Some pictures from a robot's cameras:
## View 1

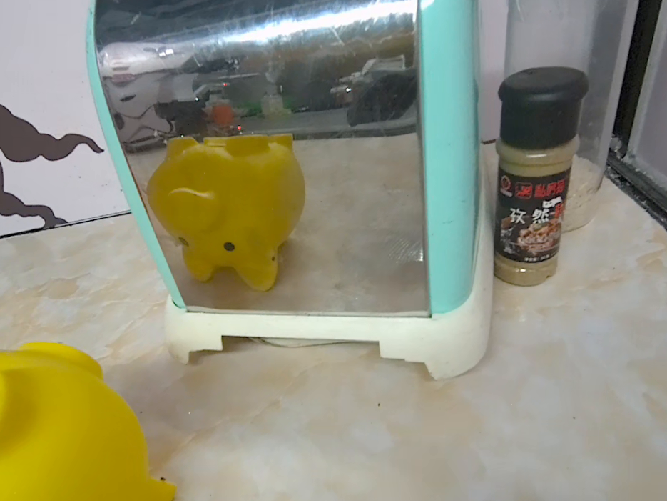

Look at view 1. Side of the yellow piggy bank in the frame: left.
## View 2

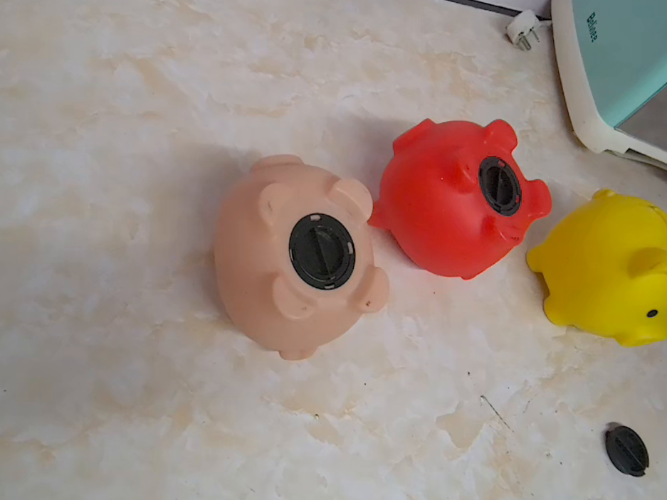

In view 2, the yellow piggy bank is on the right.
